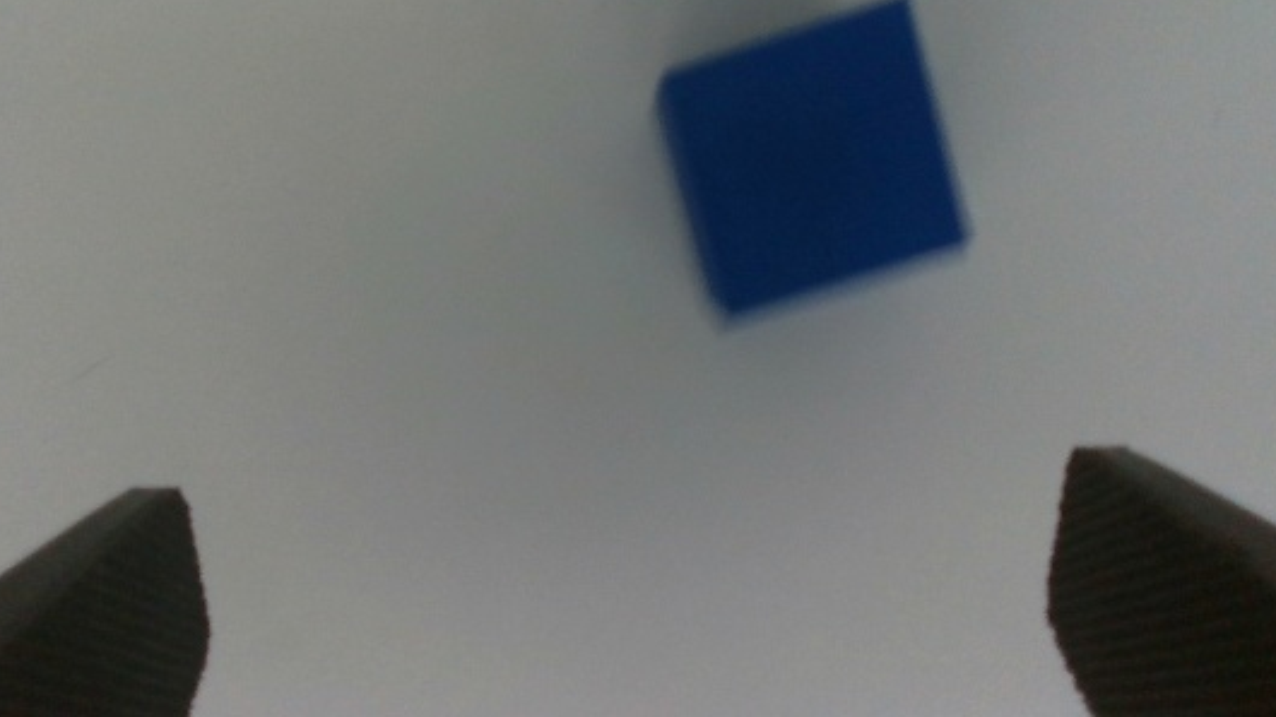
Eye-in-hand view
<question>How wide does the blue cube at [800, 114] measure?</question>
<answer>5.1 cm</answer>
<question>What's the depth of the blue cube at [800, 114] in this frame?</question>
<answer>21.1 cm</answer>
